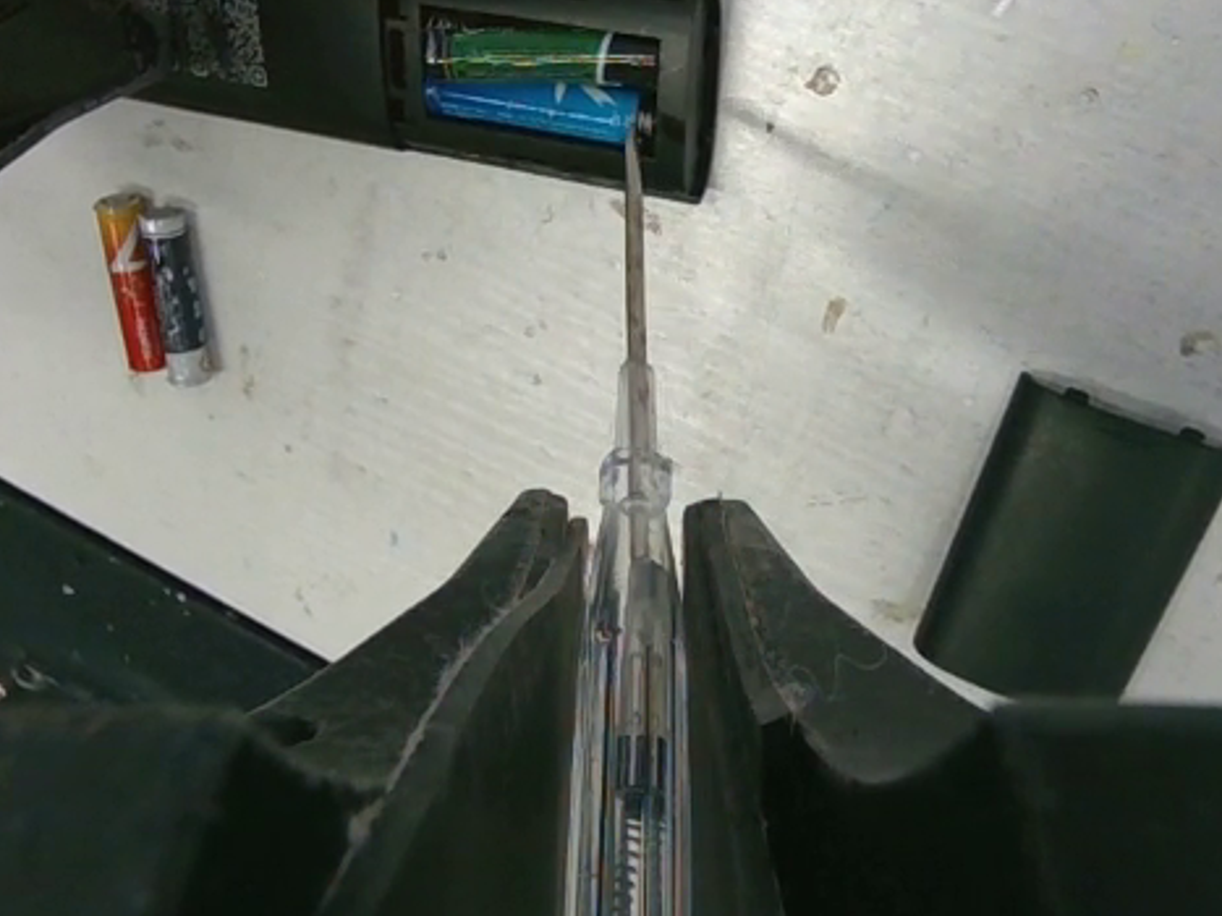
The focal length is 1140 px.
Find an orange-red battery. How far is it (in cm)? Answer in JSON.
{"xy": [119, 208], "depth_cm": 26.0}
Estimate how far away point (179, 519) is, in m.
0.31
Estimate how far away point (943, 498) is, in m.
0.22
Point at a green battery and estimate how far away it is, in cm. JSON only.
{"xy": [582, 56], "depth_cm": 19.9}
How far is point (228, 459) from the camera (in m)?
0.29
